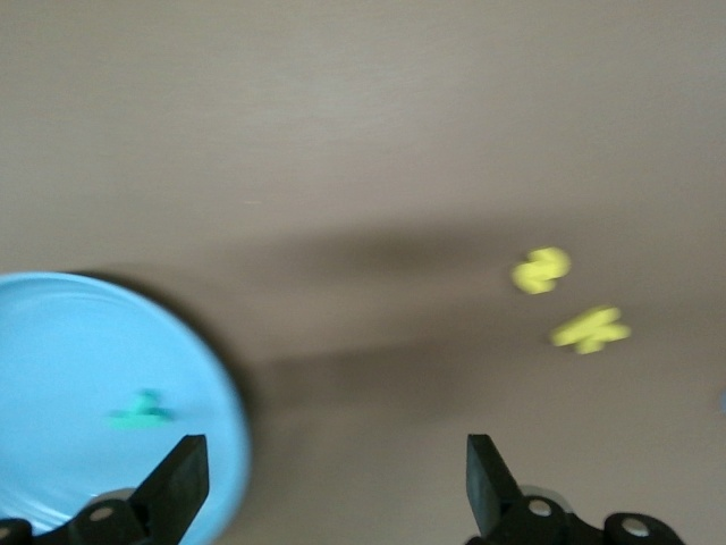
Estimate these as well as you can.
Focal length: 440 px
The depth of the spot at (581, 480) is 28.1 cm.
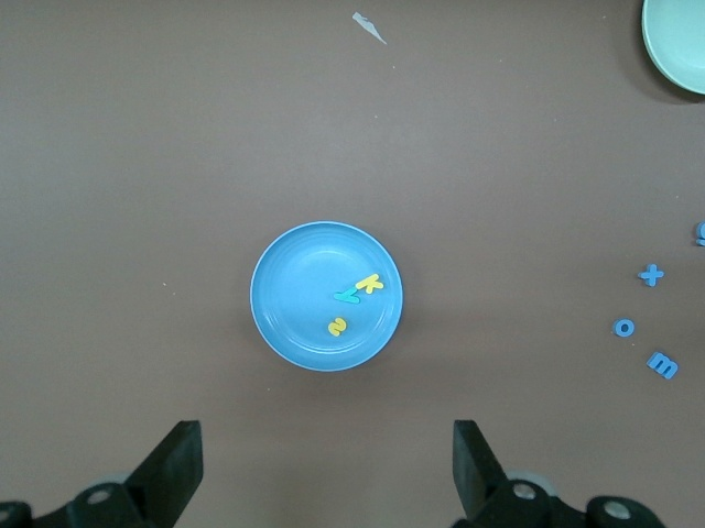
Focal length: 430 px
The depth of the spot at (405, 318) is 57.9 cm.
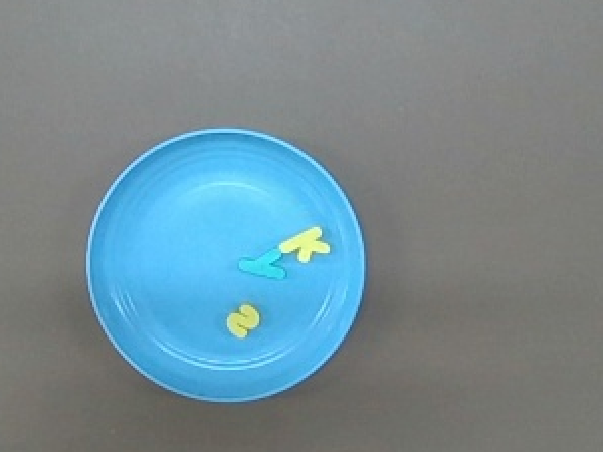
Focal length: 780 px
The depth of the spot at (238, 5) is 55.2 cm.
